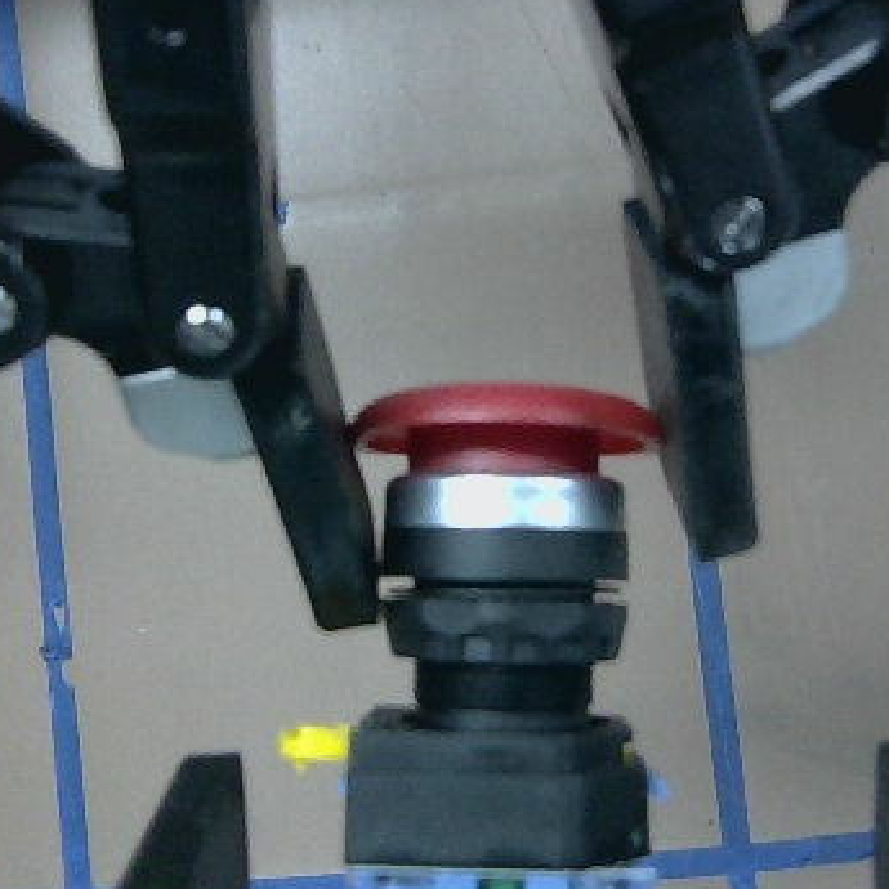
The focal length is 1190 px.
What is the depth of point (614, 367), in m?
0.427
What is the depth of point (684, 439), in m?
0.126
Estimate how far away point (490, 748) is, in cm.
12.9
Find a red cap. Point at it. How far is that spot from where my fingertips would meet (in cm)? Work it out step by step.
Where the fingertips would meet: pixel (557, 797), depth ≈ 16.0 cm
Red cap: pixel (452, 429), depth ≈ 13.9 cm
Ahead = object depth − fingertip depth = 13.9 − 16.0 = -2.1 cm
Right of the fingertips ≈ -1.4 cm
Down from the fingertips ≈ -5.1 cm
Distance = √(ahead² + right² + down²) = √((-2.1)² + (-1.4)² + (-5.1)²) = 5.7 cm
